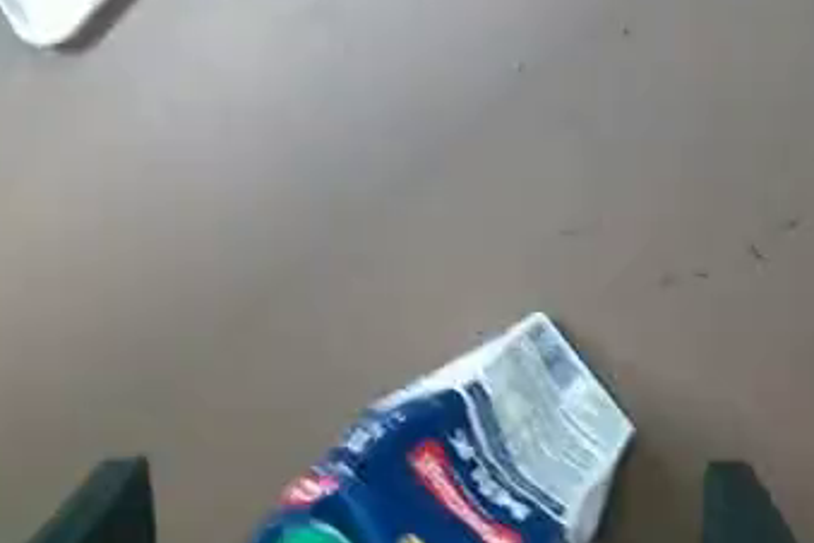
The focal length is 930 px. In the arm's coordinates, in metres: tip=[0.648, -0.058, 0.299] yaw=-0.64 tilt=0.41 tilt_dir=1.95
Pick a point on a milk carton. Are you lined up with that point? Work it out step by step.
Milk carton: pixel (426, 536)
Spot straight below the gripper: (689, 316)
Error right in the image ≈ -0.055 m
Error up in the image ≈ -0.052 m
Image right, in the arm's axes = (cos(yaw), sin(yaw)) = (cos(-0.64), sin(-0.64)) = (0.802, -0.597)
Image up, in the arm's axes = (-sin(yaw), cos(yaw)) = (0.597, 0.802)
Move = error right · image right + error up · image up = -0.055 · (0.802, -0.597) + (-0.052) · (0.597, 0.802) = (-0.075, -0.009) m
Goal = tip + move = (0.648, -0.058) + (-0.075, -0.009) = (0.573, -0.067) m
Distance to move = √((-0.075)² + (-0.009)²) = 0.076 m
Lined up (within 0.02 m)? 0.076 ≥ 0.02, so no
